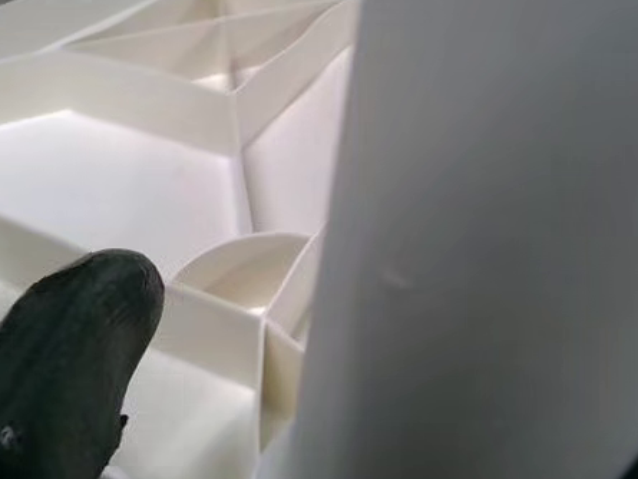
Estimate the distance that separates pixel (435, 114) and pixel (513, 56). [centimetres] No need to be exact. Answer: ~1 centimetre.
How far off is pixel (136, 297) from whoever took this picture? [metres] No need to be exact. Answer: ~0.08 metres.
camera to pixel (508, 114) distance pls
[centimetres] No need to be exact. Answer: ~6 centimetres.
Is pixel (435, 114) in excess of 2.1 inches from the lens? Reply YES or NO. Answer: YES.
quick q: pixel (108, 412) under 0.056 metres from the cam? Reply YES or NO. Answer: NO.
